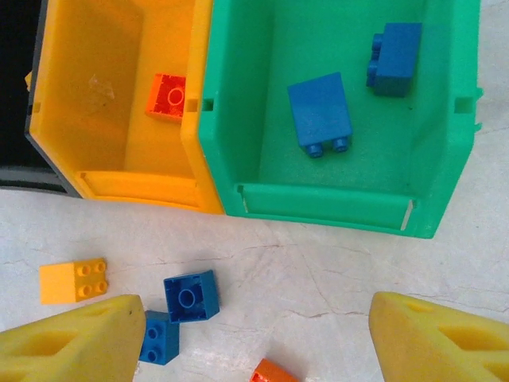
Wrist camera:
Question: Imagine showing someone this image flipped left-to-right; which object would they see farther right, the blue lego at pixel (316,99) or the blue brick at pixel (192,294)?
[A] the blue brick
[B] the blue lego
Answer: A

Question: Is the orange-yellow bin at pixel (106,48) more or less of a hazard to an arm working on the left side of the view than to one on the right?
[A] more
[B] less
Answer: A

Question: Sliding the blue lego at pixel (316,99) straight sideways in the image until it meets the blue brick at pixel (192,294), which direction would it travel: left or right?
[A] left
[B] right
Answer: A

